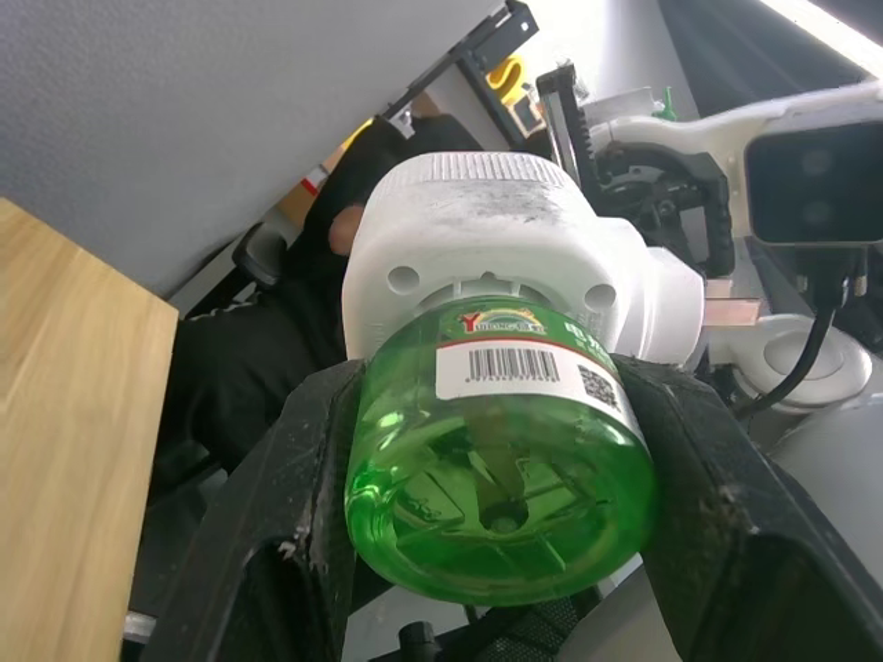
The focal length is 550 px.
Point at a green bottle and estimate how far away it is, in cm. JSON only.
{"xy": [501, 486], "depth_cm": 7.1}
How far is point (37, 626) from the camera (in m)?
0.270
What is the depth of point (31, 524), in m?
0.298
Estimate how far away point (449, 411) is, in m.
0.066
